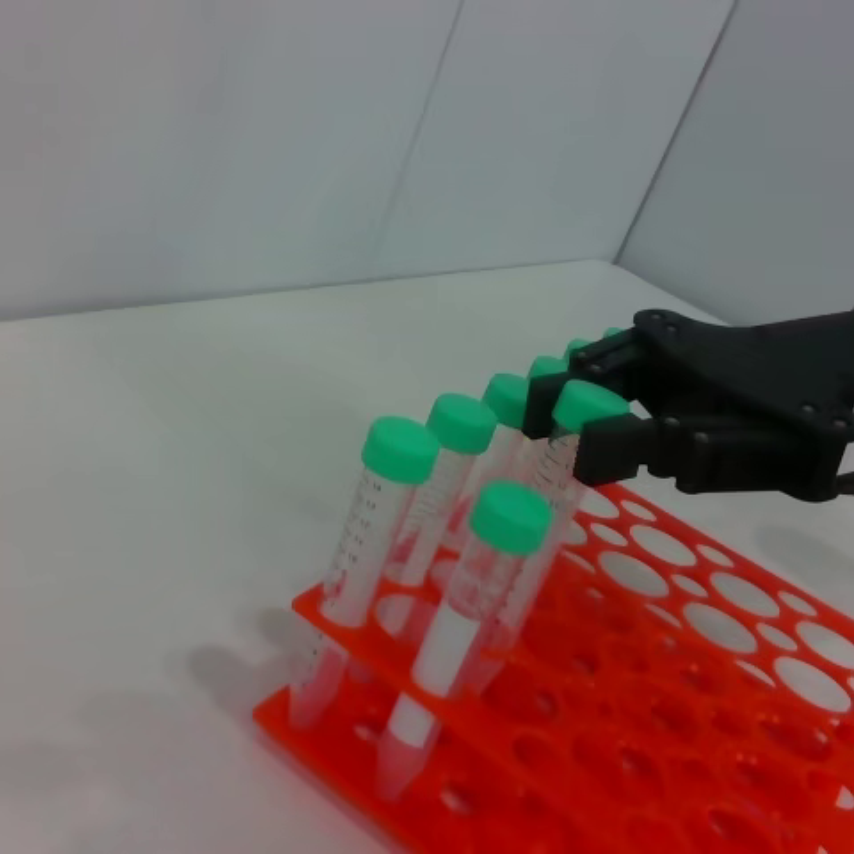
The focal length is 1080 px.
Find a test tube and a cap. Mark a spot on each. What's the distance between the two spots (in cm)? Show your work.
Test tube: pixel (399, 449), depth ≈ 31.1 cm
Cap: pixel (511, 516), depth ≈ 29.2 cm
Difference across the image ≈ 3.4 cm
Depth difference = 31.1 − 29.2 = 1.9 cm
Straight-line distance = √(difference across the image² + depth difference²) = √(3.4² + 1.9²) = 3.9 cm
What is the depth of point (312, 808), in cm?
34.1
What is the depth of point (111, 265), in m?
0.575
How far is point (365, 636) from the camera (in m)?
0.339
